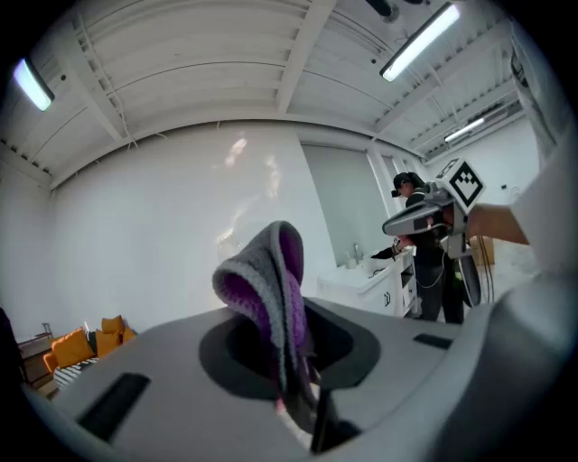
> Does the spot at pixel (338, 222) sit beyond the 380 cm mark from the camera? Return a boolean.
false
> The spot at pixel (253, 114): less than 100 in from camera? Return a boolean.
true
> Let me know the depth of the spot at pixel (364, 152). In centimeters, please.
around 217.9 cm
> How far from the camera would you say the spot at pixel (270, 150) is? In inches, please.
around 54.6 in
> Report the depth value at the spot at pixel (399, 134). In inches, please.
around 80.3 in
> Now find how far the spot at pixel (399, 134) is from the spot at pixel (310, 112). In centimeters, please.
around 216.1 cm
